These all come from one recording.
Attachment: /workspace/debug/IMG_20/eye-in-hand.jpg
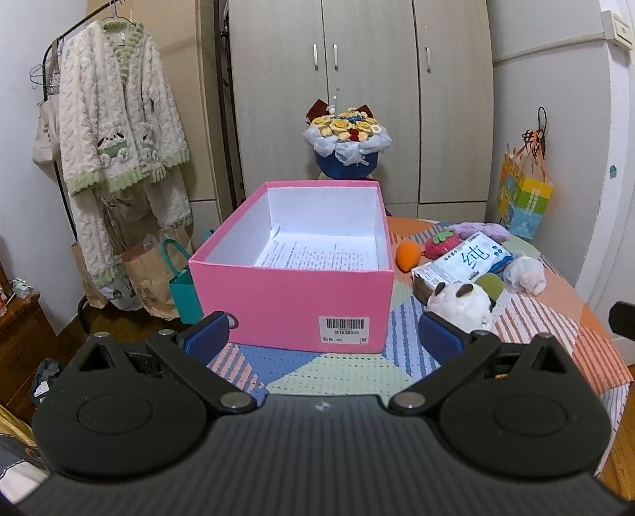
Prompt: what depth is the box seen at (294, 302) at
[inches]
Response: 10.9 in

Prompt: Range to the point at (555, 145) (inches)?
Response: 25.8 in

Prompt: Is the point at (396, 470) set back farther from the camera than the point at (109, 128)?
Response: no

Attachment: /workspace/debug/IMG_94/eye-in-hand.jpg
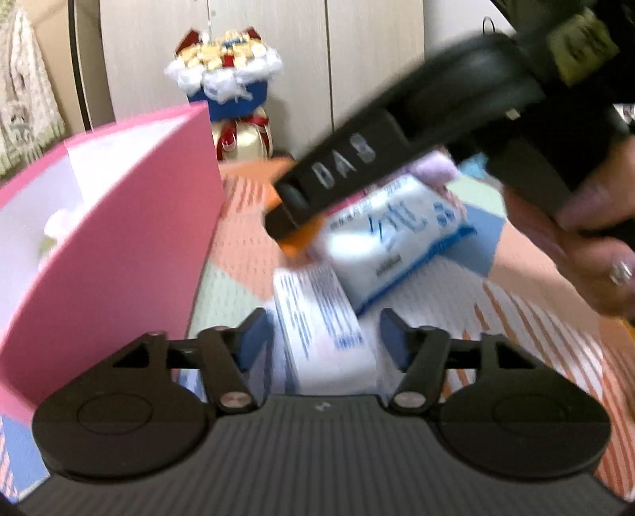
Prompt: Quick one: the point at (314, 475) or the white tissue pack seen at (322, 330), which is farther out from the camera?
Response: the white tissue pack seen at (322, 330)

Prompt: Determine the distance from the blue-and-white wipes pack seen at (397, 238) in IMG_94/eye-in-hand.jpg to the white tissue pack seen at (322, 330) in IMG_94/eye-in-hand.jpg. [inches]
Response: 3.8 in

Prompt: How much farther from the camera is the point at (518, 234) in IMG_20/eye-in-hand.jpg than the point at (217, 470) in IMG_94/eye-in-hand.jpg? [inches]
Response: 29.2 in

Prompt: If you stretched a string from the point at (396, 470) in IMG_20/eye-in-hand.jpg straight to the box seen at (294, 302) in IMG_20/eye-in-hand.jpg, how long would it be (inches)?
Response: 9.5 in

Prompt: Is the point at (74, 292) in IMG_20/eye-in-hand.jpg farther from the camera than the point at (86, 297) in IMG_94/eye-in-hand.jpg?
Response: yes

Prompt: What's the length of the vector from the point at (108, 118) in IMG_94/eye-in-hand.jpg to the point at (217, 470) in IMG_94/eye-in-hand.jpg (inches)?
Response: 49.0 in

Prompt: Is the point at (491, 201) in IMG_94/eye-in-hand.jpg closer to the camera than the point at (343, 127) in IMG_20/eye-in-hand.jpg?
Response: yes

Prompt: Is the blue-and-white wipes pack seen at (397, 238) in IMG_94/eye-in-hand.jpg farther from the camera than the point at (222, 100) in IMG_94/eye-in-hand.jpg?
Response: no

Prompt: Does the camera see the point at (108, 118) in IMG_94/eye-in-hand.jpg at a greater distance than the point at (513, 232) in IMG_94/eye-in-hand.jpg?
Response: yes

